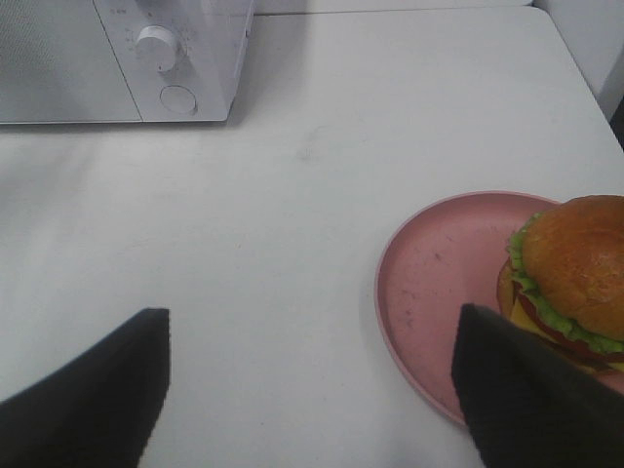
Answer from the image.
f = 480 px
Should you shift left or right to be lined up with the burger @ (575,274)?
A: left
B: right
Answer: B
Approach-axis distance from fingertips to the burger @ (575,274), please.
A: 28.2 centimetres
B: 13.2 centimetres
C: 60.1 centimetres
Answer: B
